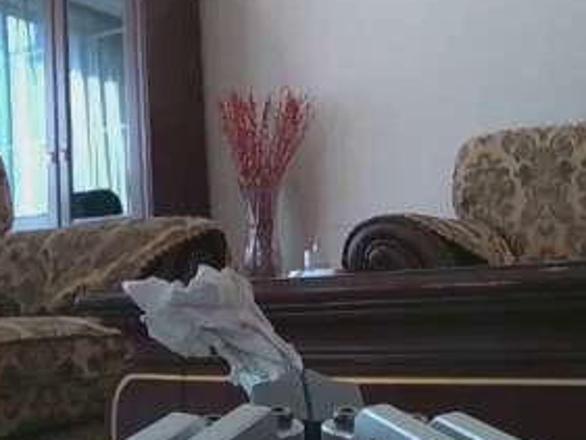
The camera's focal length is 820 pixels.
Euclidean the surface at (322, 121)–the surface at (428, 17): 0.6 m.
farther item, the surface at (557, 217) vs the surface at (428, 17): The surface at (428, 17).
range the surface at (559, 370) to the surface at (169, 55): 2.8 m.
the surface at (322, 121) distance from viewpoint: 3.3 m.
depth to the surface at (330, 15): 3.3 m.
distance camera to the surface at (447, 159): 3.0 m.
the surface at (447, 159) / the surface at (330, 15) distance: 0.8 m.
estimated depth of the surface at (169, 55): 3.3 m.
